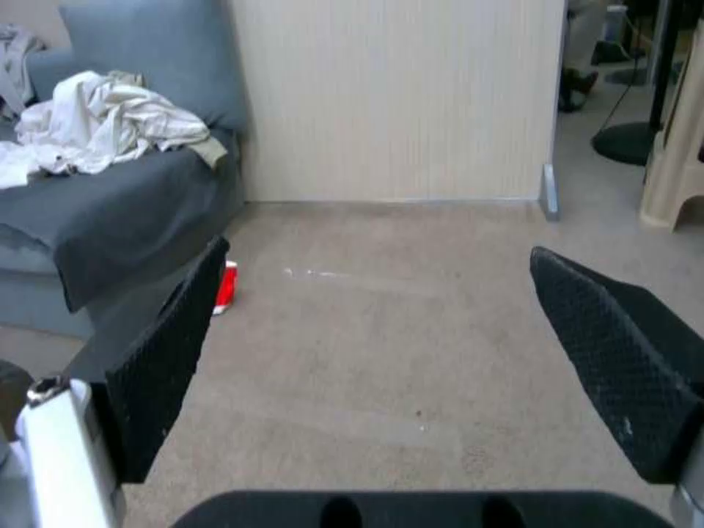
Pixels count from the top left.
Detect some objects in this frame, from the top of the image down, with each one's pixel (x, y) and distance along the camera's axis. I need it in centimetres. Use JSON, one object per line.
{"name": "blue-gray cushion", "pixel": [183, 50], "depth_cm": 123.1}
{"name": "blue-gray cushion", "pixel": [47, 67], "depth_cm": 142.3}
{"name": "beige partition panel", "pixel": [350, 100], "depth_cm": 129.7}
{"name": "white crumpled cloth", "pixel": [92, 122], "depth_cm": 113.9}
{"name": "black round stand base", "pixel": [631, 144], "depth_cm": 146.3}
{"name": "beige plastic stool", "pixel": [675, 171], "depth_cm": 99.8}
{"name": "gray sofa", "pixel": [78, 251], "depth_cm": 85.6}

